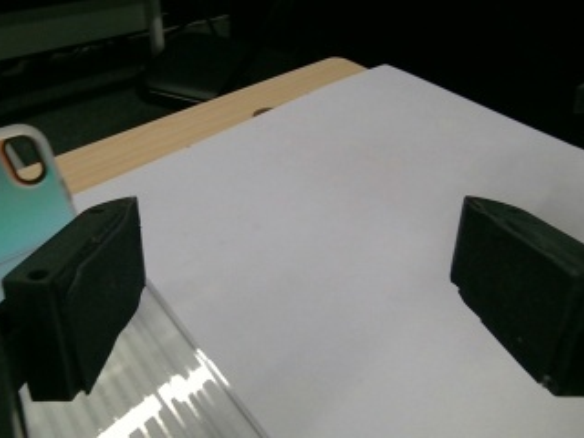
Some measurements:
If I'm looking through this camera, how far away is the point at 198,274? approx. 0.323 m
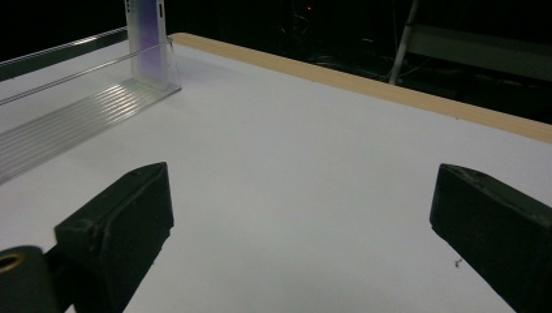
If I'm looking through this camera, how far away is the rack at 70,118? approx. 0.359 m
